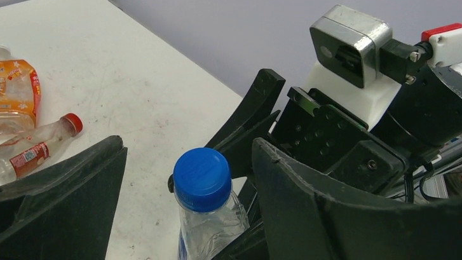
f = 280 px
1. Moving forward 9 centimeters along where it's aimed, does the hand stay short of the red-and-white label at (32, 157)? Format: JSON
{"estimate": true}
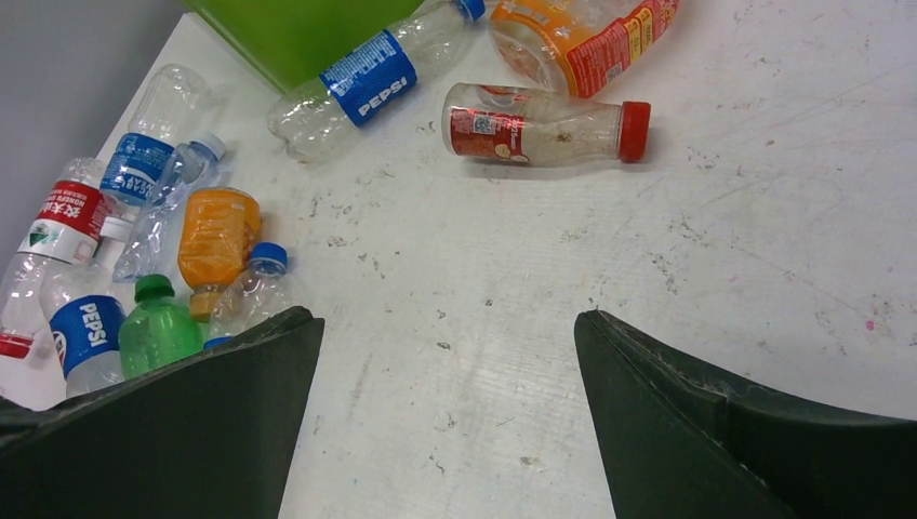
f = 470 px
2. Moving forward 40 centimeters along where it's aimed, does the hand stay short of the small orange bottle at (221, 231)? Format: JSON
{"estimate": false}
